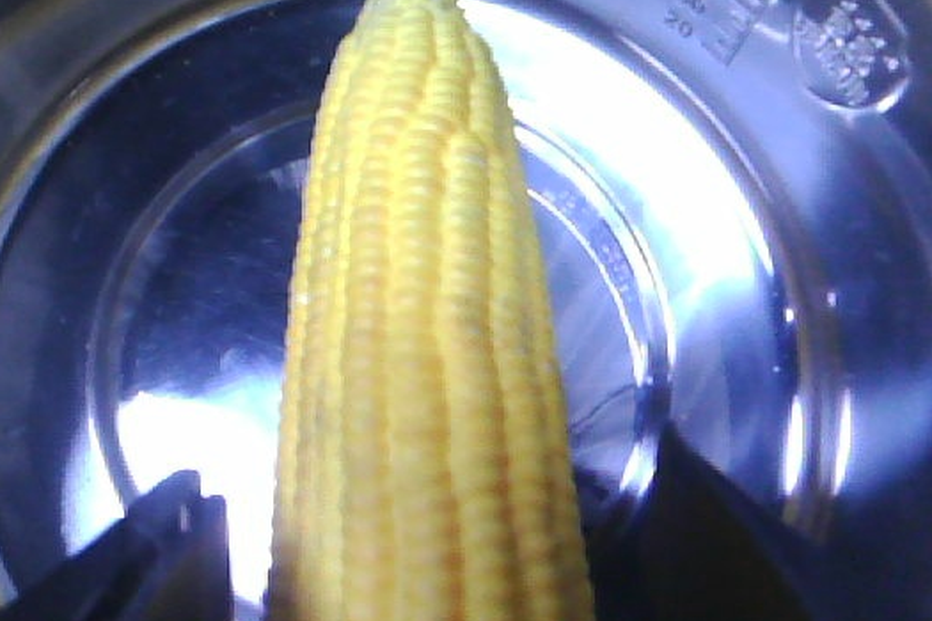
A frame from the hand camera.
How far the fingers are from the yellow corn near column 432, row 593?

22mm

